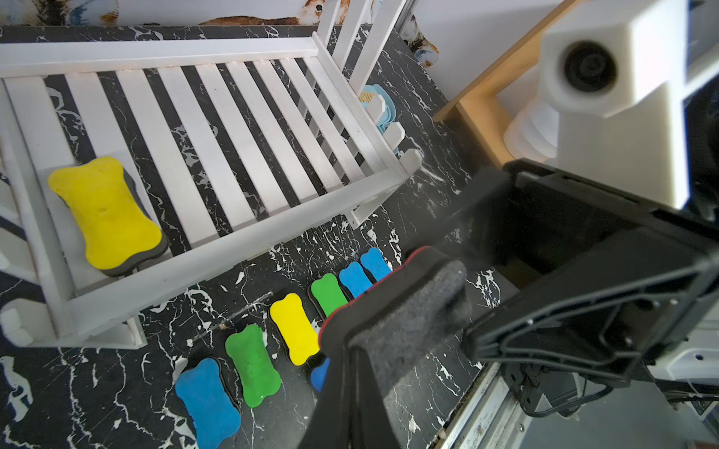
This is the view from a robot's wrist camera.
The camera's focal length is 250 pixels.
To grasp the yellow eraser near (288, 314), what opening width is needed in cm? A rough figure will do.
Approximately 3 cm.
